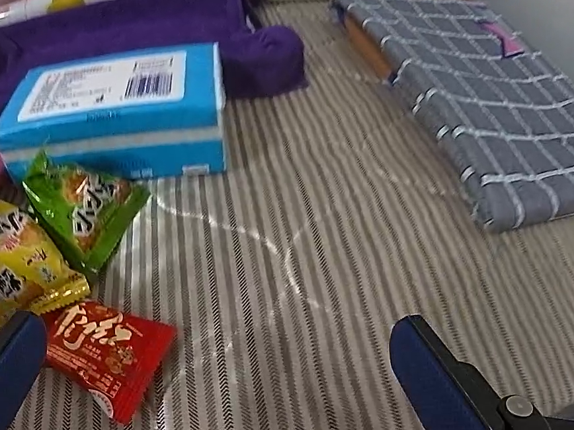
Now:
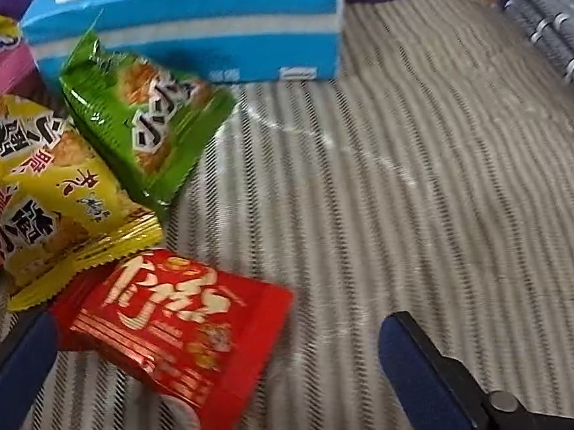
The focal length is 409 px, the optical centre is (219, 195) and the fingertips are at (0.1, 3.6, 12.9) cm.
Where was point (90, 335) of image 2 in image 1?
[46, 354]
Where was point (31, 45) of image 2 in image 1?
[1, 151]
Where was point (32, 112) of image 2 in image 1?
[4, 209]
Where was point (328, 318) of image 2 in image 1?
[203, 346]
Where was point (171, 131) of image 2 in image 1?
[99, 220]
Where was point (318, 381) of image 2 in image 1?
[196, 387]
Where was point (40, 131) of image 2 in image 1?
[10, 222]
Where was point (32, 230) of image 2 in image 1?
[7, 288]
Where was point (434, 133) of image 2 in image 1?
[297, 209]
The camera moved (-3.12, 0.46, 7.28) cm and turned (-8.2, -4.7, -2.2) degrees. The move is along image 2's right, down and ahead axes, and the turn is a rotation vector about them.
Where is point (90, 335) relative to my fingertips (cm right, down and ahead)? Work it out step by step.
Same point in image 1: (46, 354)
Lens distortion: too large to triangulate
Depth by eye: about 11.5 cm
Right of the camera: about -3.9 cm
Down from the camera: about 4.3 cm
Offset = (right, down, depth) - fingertips = (-3.9, 4.3, 11.5) - (0.1, 3.6, 12.9) = (-4.0, 0.7, -1.4) cm
Would closing now pinch that exact spot? maybe
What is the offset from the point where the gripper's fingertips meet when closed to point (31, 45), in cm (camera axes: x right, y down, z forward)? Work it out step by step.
Same point in image 1: (1, 151)
Lens distortion: too large to triangulate
Depth by eye: about 18.0 cm
Right of the camera: about -9.5 cm
Down from the camera: about -7.6 cm
Offset = (right, down, depth) - fingertips = (-9.5, -7.6, 18.0) - (0.1, 3.6, 12.9) = (-9.6, -11.2, 5.1) cm
Would closing now pinch that exact spot? no
